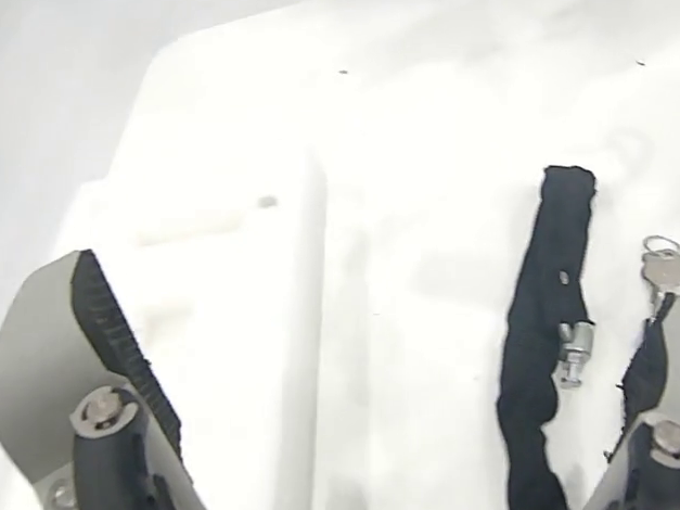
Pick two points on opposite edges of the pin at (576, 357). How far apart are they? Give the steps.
Physical size ≈ 3.4 cm
Endpoints: (576, 322), (577, 386)
Apparent size = √((577 − 576)² + (386 − 322)²) = 64 px
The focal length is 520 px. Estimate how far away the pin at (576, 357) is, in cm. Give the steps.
Depth = focal length × physical size / apparent size = 520 × 3.4 / 64 = 27.6 cm
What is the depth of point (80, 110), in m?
1.731
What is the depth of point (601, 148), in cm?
36.3
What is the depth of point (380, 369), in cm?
31.5
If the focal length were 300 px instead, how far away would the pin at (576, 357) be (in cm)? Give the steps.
Depth = focal length × physical size / apparent size = 300 × 3.4 / 64 = 15.9 cm
